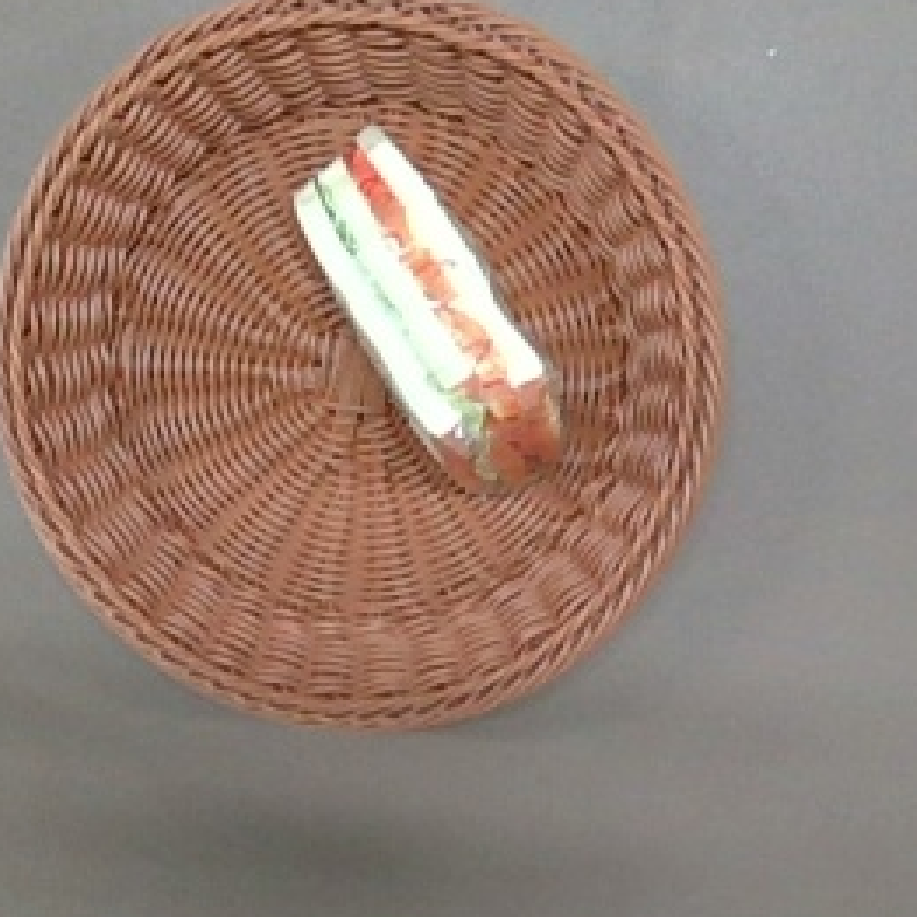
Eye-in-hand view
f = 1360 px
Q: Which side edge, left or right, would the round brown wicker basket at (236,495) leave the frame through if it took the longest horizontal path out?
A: Right
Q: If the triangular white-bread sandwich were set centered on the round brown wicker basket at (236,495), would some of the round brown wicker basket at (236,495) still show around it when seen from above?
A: Yes
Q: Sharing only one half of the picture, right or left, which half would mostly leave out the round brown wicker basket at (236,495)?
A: Right
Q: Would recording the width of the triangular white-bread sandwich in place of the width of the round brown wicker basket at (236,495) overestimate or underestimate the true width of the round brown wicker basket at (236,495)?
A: Underestimate
